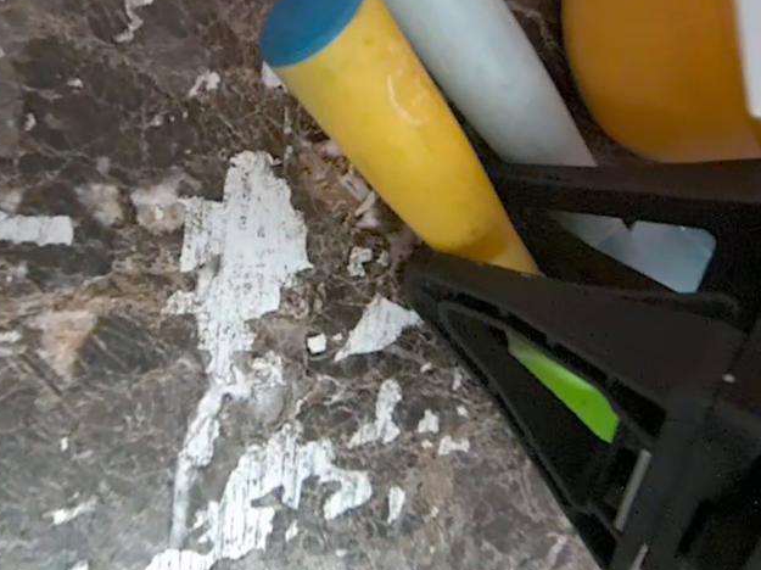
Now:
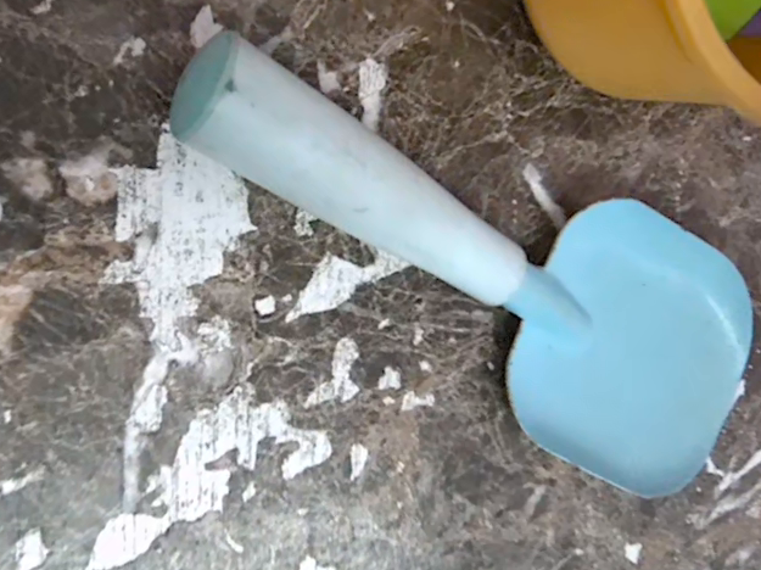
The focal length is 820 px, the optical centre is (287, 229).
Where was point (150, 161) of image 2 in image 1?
[217, 194]
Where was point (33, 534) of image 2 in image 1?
[81, 566]
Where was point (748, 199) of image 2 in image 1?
out of view
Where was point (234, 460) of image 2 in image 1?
[279, 498]
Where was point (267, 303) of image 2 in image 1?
[318, 341]
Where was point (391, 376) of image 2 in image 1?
[430, 420]
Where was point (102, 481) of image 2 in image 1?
[152, 515]
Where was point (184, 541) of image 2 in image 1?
out of view
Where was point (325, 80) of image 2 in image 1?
hidden
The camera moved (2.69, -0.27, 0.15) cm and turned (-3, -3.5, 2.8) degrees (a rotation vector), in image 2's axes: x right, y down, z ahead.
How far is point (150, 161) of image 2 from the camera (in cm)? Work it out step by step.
Same point in image 1: (217, 194)
Lens distortion: small
Without the rotation = (217, 194) rotated by (3, 3.5, -2.8) degrees = (264, 153)
Parallax in x = 264 - 150 = 114 px
Pixels from centre = 264 - 287 = -23 px
Depth = (focal length · move right - pixels from centre · move ahead) / parallax = (820 · 2.69 - (-23) · 0.15) / 114 = (2205.8 - (-3.45)) / 114 = 2209.25 / 114 = 19.4 cm
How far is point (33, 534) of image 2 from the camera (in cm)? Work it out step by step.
Same point in image 1: (81, 566)
Lens distortion: small, but non-square pixels can throw off triangulation
Estimated depth ≈ 19.0 cm
